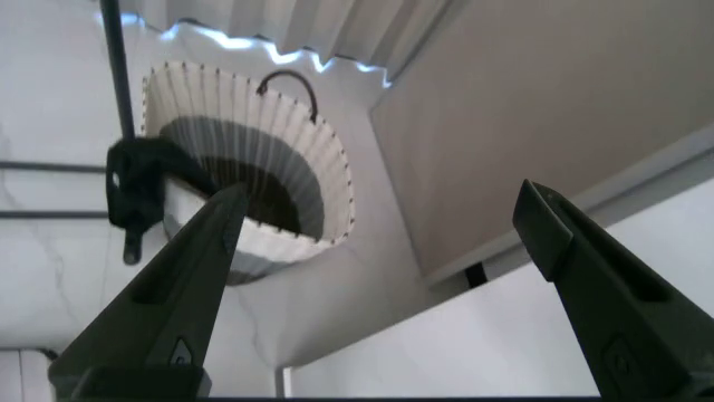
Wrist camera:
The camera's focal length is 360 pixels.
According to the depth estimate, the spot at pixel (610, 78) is 0.860 m from the camera.
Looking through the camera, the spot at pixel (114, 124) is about 1.114 m away.
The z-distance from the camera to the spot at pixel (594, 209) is 0.886 m.
